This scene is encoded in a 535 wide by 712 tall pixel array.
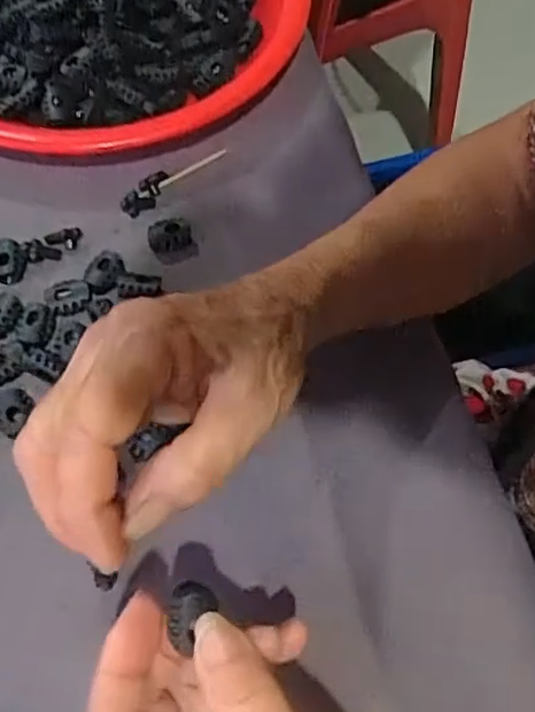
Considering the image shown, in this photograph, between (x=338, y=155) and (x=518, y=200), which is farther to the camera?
(x=338, y=155)

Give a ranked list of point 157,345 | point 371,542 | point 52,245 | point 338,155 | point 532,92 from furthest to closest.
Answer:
1. point 532,92
2. point 338,155
3. point 52,245
4. point 371,542
5. point 157,345

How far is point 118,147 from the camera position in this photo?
35.4 centimetres

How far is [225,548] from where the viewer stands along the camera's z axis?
0.292 metres

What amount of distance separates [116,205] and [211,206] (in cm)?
5.0

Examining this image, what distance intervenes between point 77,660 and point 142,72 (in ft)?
0.989

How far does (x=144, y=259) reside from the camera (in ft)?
1.142

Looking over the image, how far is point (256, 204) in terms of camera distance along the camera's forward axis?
36.9cm

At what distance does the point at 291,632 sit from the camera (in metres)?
0.243

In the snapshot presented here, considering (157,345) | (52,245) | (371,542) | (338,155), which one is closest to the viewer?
(157,345)

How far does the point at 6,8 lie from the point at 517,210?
295mm

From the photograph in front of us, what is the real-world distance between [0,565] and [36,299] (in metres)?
0.125

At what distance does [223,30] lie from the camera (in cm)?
40.0

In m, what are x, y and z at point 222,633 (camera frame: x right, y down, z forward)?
(-0.015, 0.088, 0.218)

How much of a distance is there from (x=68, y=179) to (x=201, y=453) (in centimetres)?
21.6

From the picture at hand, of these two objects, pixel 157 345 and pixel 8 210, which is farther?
pixel 8 210

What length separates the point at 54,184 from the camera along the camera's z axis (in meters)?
0.365

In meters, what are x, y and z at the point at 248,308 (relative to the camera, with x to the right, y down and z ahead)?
(-0.007, -0.016, 0.242)

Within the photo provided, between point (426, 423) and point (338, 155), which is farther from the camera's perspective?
point (338, 155)

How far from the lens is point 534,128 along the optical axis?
321 millimetres

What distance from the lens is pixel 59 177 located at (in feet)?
1.207

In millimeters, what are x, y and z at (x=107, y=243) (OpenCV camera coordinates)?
(-82, -58, 350)

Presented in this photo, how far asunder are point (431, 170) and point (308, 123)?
0.086 m
